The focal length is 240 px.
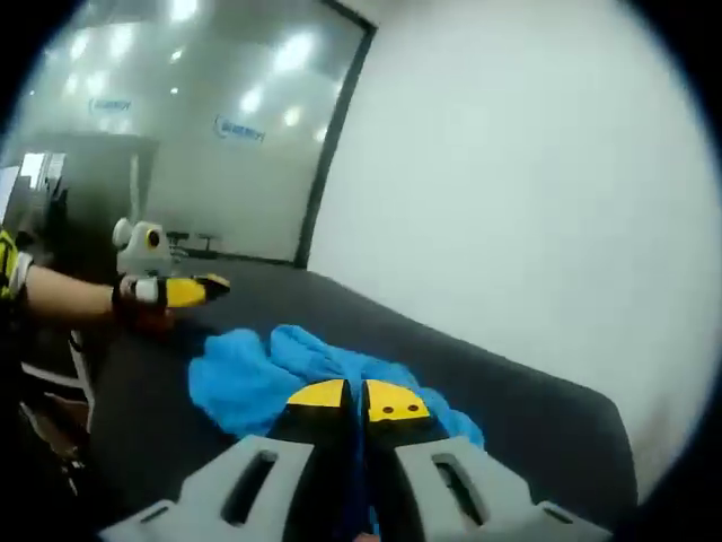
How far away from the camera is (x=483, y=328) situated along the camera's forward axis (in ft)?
1.709

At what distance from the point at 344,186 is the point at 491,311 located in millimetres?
747

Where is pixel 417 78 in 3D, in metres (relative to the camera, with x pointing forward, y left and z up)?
(0.705, -0.236, 0.765)

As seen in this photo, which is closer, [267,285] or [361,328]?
[361,328]

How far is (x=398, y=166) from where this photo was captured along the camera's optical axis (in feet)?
2.494

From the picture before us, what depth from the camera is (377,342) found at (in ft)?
1.409

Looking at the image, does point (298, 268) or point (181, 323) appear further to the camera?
point (298, 268)

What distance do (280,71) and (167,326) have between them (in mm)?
1129

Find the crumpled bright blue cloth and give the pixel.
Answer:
[296,367]

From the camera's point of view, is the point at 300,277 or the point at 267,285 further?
the point at 300,277

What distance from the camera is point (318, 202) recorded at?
1083 millimetres

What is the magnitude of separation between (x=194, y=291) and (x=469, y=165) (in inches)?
26.76

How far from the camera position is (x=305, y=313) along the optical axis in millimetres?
501

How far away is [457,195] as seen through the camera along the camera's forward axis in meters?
0.599

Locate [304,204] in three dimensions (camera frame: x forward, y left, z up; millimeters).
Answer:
(1083, 261, 308)

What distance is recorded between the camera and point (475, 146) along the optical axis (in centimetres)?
55.4

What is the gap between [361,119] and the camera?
936mm

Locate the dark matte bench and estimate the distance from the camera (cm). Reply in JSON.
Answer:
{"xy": [530, 418], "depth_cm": 21.9}

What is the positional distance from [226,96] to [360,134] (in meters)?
0.623
